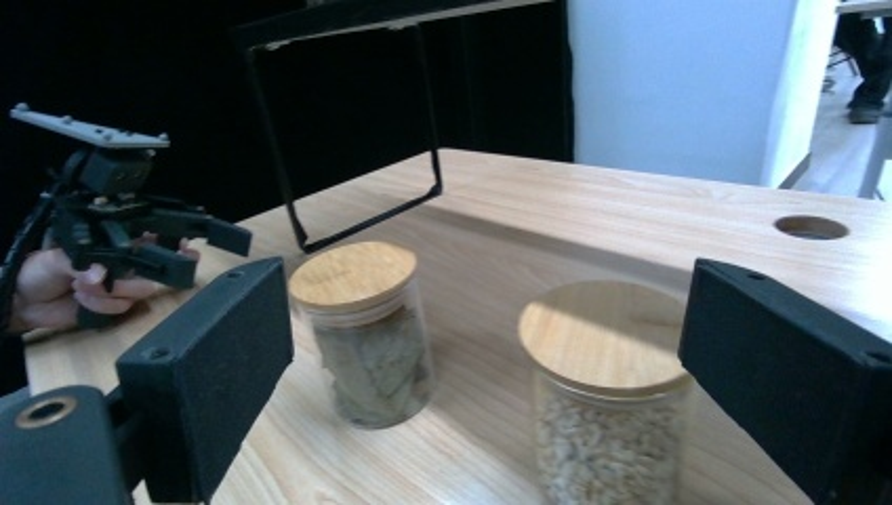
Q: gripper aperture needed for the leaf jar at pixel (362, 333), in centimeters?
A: 5.7
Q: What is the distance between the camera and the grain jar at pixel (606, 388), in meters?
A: 0.148
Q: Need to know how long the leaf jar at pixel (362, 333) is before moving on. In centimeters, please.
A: 10.3
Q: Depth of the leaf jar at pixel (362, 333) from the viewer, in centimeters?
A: 22.4
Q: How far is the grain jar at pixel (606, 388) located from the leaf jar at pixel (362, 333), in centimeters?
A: 12.0
